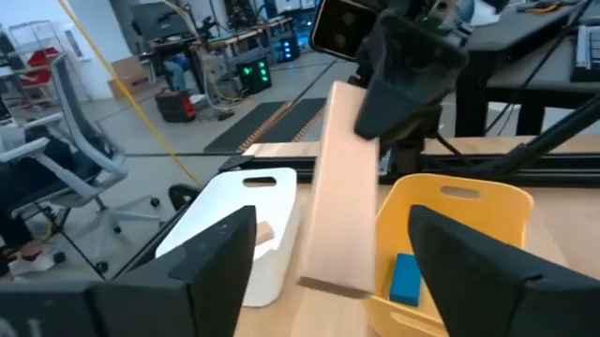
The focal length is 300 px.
[request] If you convert top-origin pixel y to y-up coordinates using y' = height - y, which has the smaller y', the long light-wood bar at (342,188) or the blue block at (404,279)?
[reply] the blue block
[request] Holding the blue block at (404,279) still, which way must the gripper be shifted, right or left as the camera sees it, to end up at the blue block at (404,279)?
[reply] right
[request] Sweeping upward from the bottom border of the picture, would the blue block at (404,279) be reached before the long light-wood bar at (342,188)?
[reply] yes
